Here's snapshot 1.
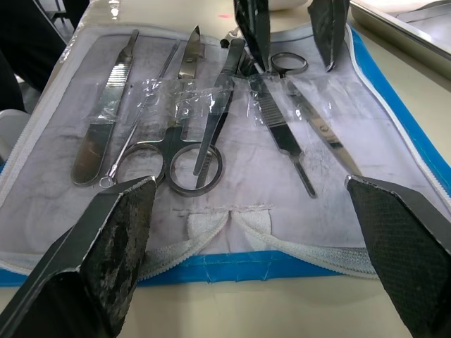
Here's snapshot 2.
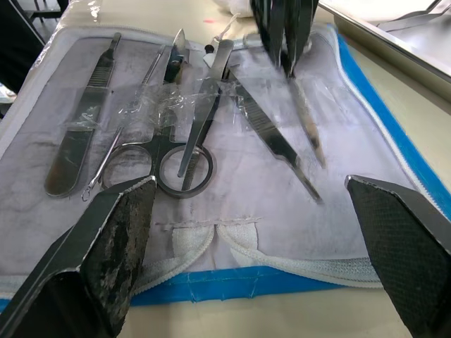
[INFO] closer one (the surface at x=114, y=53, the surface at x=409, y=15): surface at x=114, y=53
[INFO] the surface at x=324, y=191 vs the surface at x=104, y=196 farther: surface at x=324, y=191
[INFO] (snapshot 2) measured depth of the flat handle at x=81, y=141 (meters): 0.113
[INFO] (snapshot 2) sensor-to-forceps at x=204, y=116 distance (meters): 0.125
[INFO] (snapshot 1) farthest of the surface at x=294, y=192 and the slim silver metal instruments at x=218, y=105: slim silver metal instruments at x=218, y=105
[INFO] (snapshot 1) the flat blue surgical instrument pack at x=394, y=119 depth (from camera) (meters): 0.128
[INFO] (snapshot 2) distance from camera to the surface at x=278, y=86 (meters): 0.144
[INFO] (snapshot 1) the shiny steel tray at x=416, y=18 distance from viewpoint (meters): 0.214
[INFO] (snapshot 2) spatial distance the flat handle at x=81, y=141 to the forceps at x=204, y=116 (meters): 0.052
